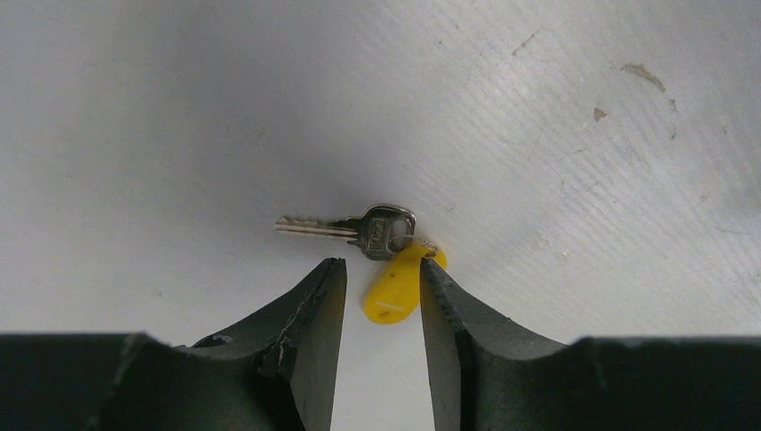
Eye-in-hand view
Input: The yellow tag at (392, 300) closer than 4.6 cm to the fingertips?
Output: yes
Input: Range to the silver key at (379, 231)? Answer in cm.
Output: 14.8
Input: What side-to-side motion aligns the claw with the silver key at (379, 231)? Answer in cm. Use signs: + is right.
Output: -0.1
